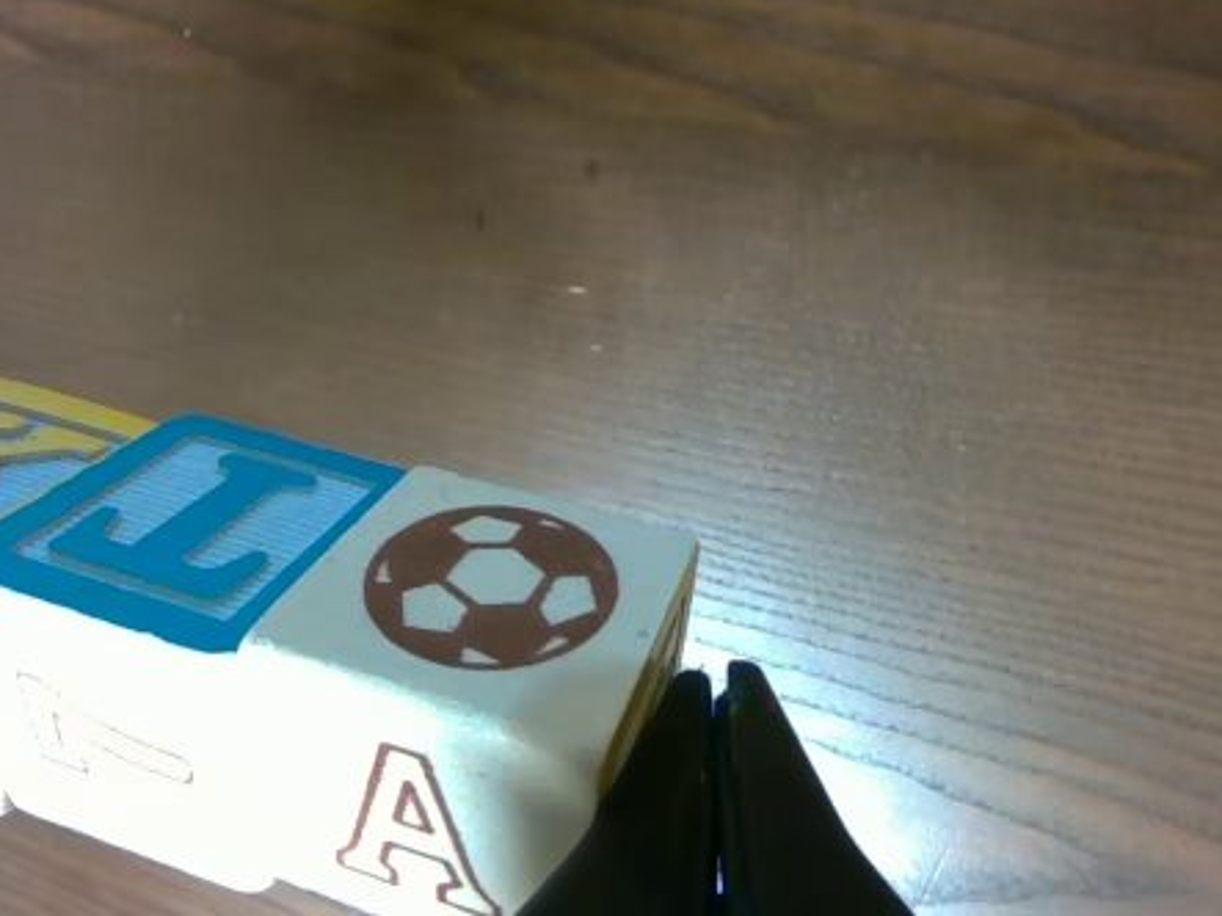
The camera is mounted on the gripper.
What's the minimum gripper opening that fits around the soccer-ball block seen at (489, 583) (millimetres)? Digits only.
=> 23
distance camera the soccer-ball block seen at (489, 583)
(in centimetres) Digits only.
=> 8.7
